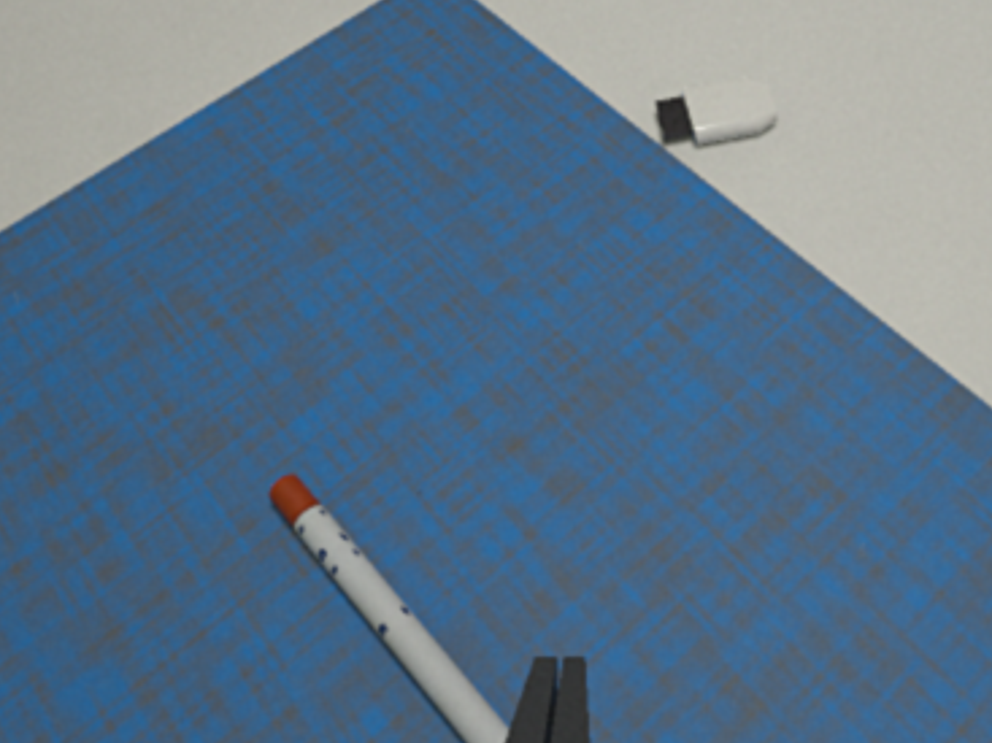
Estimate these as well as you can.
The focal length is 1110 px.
How much should the claw move across and up or down to aim at the plug? Answer: 0.035 m to the right and 0.080 m up should do it.
From the wrist camera, does the pen show up left or right of the gripper? Answer: The answer is left.
which way to nudge the arm for pixel (425, 517), left or right Answer: I'm going with left.
fingertips to the pen, forward component along the gripper's axis only? Answer: Roughly 0.097 m ahead of the tips.
Looking down the gripper's axis, how far ahead of the tips is the plug? Answer: Approx. 0.197 m.
Determine the axial distance between the fingertips and pixel (425, 517). Answer: About 0.124 m along the axis.
